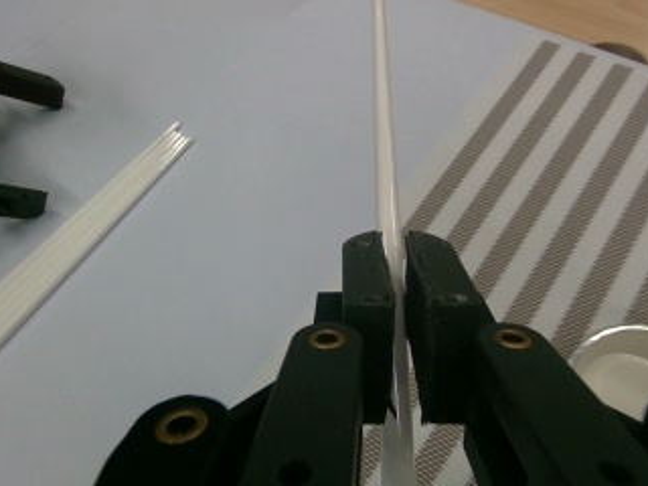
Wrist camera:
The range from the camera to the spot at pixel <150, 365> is 9.1 inches.
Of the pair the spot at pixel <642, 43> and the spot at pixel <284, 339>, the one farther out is the spot at pixel <642, 43>.
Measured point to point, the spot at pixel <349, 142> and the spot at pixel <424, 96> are 2.3 inches apart.
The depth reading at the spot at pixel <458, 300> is 3.0 inches.
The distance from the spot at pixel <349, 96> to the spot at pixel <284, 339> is 6.4 inches.
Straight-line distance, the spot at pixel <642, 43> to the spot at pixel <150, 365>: 14.6 inches.
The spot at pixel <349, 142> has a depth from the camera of 10.6 inches.
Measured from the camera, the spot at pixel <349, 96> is 11.3 inches away.
